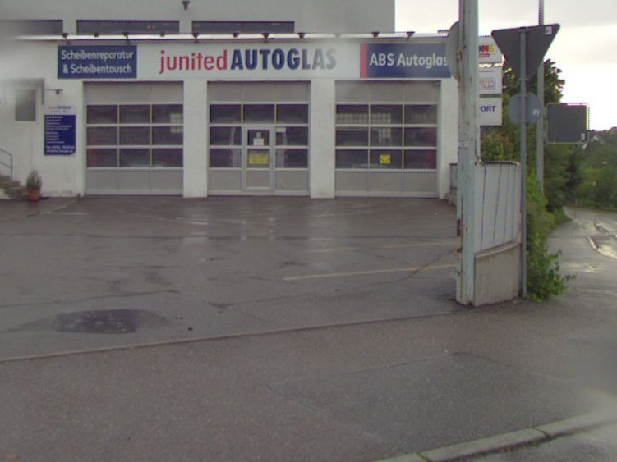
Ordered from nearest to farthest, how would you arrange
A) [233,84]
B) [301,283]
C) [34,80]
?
1. [301,283]
2. [34,80]
3. [233,84]

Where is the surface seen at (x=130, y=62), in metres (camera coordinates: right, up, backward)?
(-5.45, 4.95, -24.22)

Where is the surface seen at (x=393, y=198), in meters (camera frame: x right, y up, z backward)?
(2.41, 0.92, -24.23)

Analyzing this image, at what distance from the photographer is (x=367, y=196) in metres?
25.0

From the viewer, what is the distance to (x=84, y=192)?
80.8ft

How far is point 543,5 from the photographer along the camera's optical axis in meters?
17.7

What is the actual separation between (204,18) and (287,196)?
1694cm

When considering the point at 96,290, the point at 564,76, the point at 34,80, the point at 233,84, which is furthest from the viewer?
the point at 564,76

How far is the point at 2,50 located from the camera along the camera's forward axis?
24002mm

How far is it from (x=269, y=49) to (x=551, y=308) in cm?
1650

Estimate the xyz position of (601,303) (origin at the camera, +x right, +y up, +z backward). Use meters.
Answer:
(3.47, -0.81, -10.48)

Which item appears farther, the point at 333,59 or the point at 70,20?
the point at 70,20

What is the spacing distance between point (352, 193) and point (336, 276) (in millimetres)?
15616

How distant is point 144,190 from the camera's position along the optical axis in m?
24.9

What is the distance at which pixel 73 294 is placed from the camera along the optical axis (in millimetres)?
8217

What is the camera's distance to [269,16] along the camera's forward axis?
1531 inches

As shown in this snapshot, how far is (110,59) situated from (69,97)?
5.56ft

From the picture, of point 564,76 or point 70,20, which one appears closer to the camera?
point 70,20

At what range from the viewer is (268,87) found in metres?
24.8

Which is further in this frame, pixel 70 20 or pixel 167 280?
pixel 70 20

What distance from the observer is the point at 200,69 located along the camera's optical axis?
2434 centimetres

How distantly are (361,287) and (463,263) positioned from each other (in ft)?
3.57

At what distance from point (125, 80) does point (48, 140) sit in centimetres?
298
